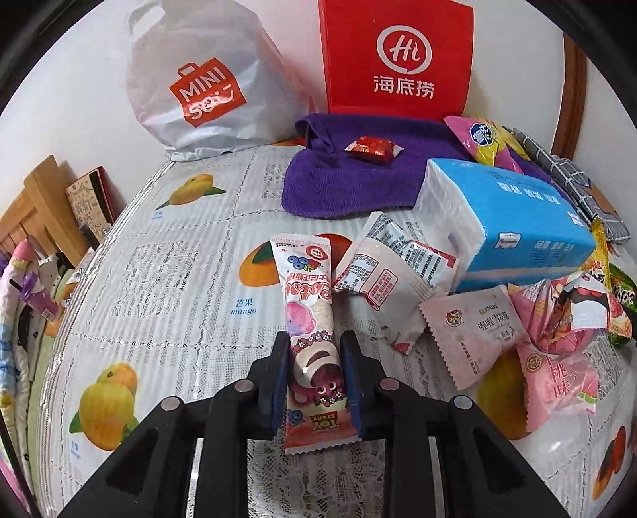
(1) Of the plastic wrapper at (309, 318) and the purple terry towel at (342, 183), which is a longer way from the camera?
Solution: purple terry towel
(2) Of the fruit-print tabletop at (167, 255) and the blue paper tissue pack at (514, 223), which is a longer way from the camera?
Solution: fruit-print tabletop
(3) Of the point at (367, 320) and the point at (132, 273), which is a longer way from the camera?
Solution: point at (132, 273)
(4) Of the point at (432, 156) and the point at (358, 204), which is a longer way from the camera?
Solution: point at (432, 156)
(5) Of the point at (371, 416) and the point at (452, 187), which is a longer way from the camera?
Solution: point at (452, 187)
(6) Camera-to-point at (411, 182) range? [mm] Digits only.
Solution: 175
